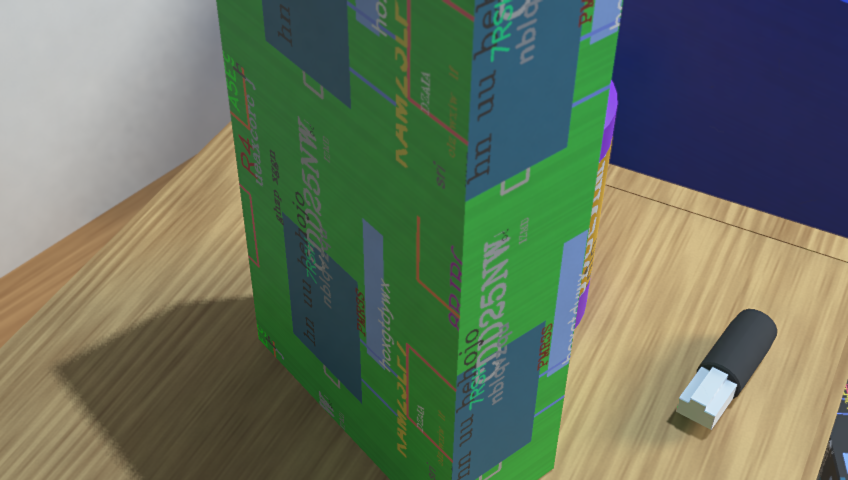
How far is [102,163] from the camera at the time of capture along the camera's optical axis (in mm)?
875

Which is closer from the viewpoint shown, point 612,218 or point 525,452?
point 525,452

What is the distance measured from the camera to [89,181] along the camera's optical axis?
34.37 inches

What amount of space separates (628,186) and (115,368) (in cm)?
19.1

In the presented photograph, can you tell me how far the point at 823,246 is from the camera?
41.0 centimetres

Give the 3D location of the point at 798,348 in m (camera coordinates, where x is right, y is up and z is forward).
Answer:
(0.119, -0.034, 0.377)

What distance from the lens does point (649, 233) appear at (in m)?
0.415

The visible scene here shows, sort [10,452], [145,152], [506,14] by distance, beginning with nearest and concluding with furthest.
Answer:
[506,14], [10,452], [145,152]

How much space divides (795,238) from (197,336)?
207mm

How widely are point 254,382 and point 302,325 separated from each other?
35 millimetres

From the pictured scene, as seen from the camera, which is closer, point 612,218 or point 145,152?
point 612,218

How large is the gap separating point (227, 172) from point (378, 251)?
0.559 ft

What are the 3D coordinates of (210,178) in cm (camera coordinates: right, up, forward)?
(-7.8, 2.2, 43.3)

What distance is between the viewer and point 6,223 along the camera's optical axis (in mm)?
829

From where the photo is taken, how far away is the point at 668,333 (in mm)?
381

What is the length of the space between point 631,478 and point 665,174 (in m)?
0.482

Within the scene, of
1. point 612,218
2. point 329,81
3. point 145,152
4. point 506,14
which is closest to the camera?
point 506,14

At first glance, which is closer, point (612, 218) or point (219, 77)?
point (612, 218)

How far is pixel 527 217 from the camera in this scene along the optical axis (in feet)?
0.840

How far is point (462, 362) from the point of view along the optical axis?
27.3 cm

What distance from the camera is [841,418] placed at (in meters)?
0.510

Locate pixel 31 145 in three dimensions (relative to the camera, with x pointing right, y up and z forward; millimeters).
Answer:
(-269, 65, 814)

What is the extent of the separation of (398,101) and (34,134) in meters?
0.629
